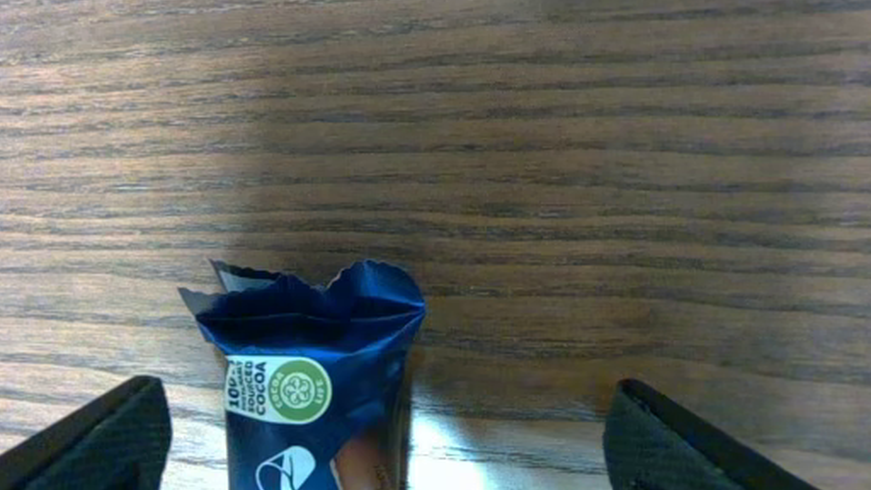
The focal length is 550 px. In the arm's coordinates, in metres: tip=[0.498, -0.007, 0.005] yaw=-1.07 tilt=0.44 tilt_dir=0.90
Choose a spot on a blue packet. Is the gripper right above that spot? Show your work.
Blue packet: at (315, 341)
Where the gripper would land: (375, 407)
Gap right in the image ~ -0.009 m
Gap up in the image ~ 0.013 m
Image right, in the arm's axes = (cos(yaw), sin(yaw)) = (cos(-1.07), sin(-1.07)) = (0.480, -0.877)
Image up, in the arm's axes = (-sin(yaw), cos(yaw)) = (0.877, 0.480)
Move = gap right * image right + gap up * image up = -0.009 * (0.480, -0.877) + 0.013 * (0.877, 0.480) = (0.007, 0.014) m
New position = tip + move = (0.498, -0.007) + (0.007, 0.014) = (0.505, 0.007) m
Distance to move = sqrt(0.007**2 + 0.014**2) = 0.016 m
Lined up (within 0.02 m)? 0.016 < 0.02, so yes
